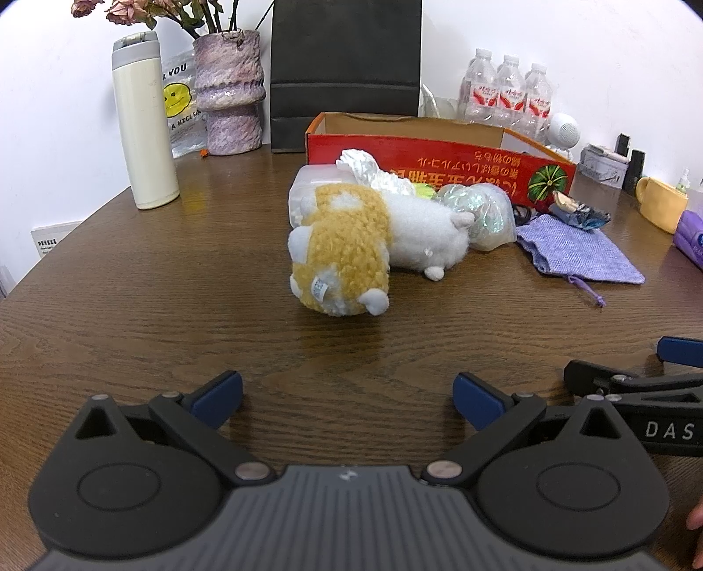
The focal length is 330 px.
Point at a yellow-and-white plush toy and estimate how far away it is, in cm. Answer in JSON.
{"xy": [338, 251], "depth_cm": 16.5}
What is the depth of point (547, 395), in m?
0.149
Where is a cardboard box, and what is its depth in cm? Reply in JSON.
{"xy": [433, 151], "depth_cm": 31.6}
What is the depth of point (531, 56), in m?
0.476
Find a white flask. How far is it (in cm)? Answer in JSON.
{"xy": [143, 120], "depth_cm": 28.3}
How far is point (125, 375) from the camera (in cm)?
15.6
